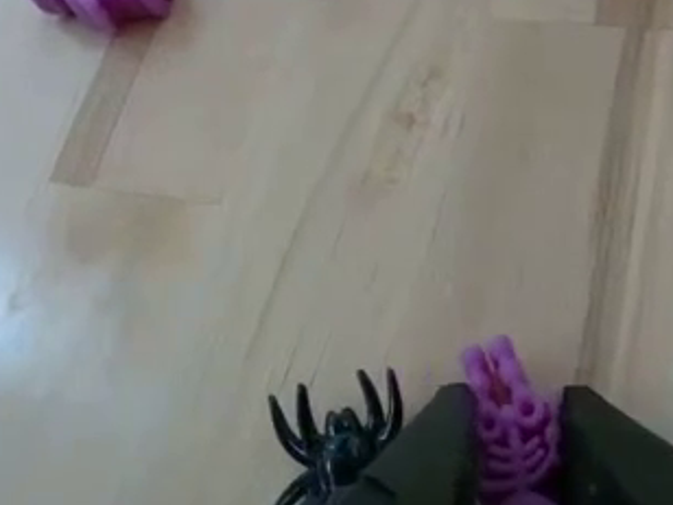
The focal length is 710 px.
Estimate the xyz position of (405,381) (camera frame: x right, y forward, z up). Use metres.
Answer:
(0.012, 0.117, -0.022)

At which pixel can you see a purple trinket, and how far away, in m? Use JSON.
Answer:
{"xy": [508, 377], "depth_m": 0.101}

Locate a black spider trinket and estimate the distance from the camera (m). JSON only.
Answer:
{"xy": [326, 447], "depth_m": 0.114}

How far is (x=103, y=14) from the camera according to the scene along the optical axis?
0.17m

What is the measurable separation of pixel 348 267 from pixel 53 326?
61mm

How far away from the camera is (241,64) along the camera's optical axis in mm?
157

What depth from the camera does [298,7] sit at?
157 millimetres

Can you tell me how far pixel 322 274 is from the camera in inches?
5.13

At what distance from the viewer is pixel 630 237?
11.2 centimetres

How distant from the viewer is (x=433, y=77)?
0.14 metres

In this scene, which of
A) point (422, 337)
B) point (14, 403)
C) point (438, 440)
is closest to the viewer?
point (438, 440)

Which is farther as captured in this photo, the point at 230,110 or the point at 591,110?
the point at 230,110

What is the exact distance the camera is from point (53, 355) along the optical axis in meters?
0.14

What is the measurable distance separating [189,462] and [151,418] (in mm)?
12

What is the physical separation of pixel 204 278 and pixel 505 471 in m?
0.07

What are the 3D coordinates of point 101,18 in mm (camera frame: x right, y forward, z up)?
(-50, 169, 51)

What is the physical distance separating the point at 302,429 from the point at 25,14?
5.11 inches

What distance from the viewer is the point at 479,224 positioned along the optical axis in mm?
123
